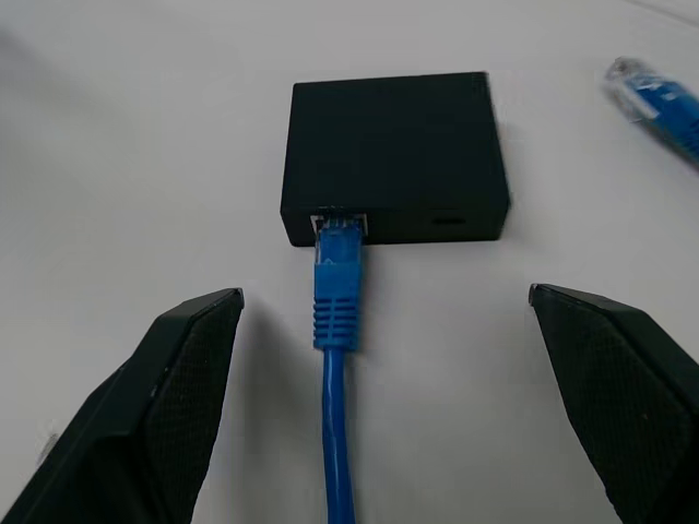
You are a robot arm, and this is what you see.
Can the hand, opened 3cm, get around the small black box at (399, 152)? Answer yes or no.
no
